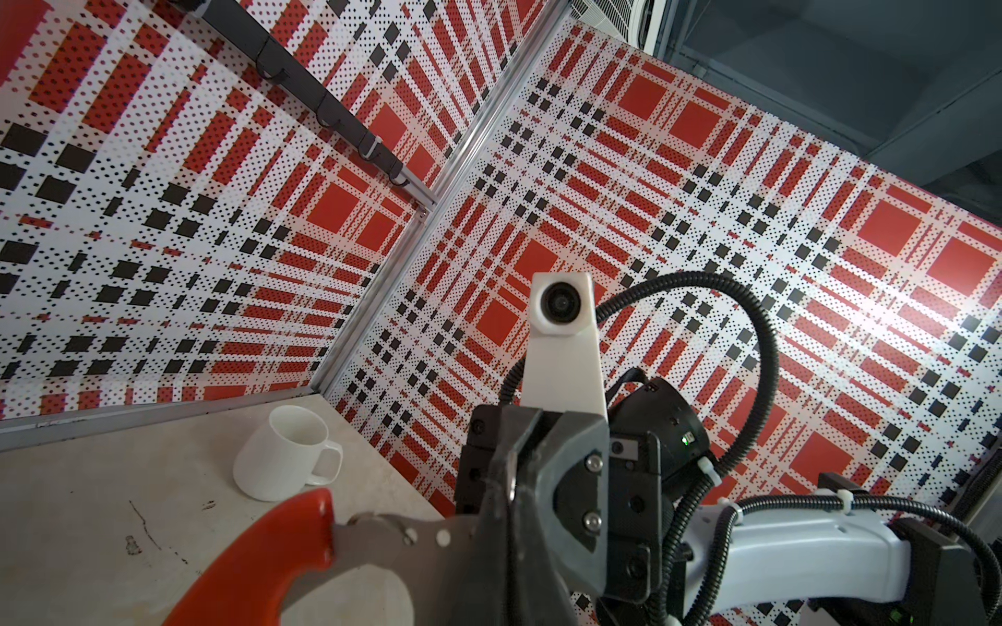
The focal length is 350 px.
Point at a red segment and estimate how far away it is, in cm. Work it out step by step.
Location: (889, 229)
Edges: (878, 247), (899, 209)
Size in pixels = sqrt((899 - 878)^2 + (247 - 209)^2) = 43 px
True size: about 6.9 cm
Depth = focal length * true size / size in pixels = 350 * 6.9 / 43 = 56.2 cm
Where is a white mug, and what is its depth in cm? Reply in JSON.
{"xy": [279, 455], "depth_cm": 45.1}
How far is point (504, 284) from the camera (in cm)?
73.5
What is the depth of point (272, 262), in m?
0.55
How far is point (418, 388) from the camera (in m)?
0.76
